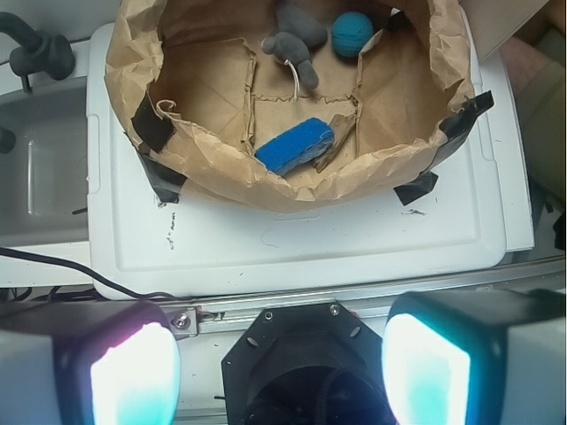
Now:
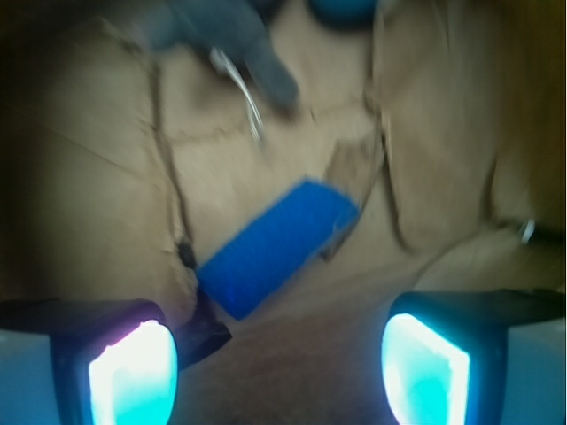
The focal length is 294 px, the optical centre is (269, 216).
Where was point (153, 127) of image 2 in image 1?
[250, 89]
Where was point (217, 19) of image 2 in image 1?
[290, 47]
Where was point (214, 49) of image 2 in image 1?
[287, 59]
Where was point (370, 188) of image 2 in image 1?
[346, 137]
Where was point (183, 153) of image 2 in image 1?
[260, 104]
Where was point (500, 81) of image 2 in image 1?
[423, 97]
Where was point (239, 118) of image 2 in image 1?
[290, 94]
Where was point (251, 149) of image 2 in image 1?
[292, 108]
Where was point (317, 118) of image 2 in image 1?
[327, 101]
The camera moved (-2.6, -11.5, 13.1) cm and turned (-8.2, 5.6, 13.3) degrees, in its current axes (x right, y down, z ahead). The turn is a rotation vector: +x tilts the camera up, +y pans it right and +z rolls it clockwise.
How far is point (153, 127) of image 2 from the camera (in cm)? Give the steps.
Match in image 1: (250, 89)
Lens distortion: small
Without the rotation = (250, 89) rotated by (8.2, -5.6, -13.3) degrees = (182, 45)
Shift in y = 45 - 127 = -82 px
Pixels from centre = 45 - 216 = -171 px
Depth = (focal length * move down - pixels from centre * move ahead) / shift = (294 * (-11.5) - (-171) * 13.1) / (-82) = (-3381 - (-2240.1)) / (-82) = -1140.9 / (-82) = 13.9 cm
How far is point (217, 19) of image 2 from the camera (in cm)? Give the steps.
Match in image 1: (290, 47)
Lens distortion: too large to triangulate
Estimated depth ~ 10.5 cm
